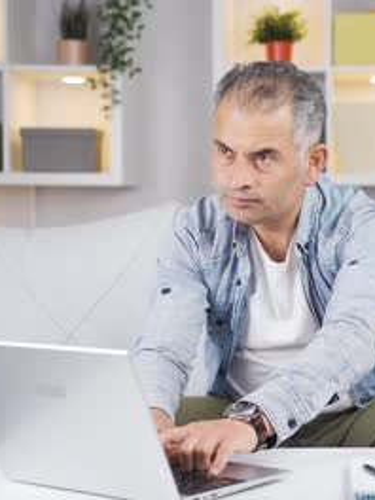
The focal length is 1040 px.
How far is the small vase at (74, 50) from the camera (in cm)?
337.9
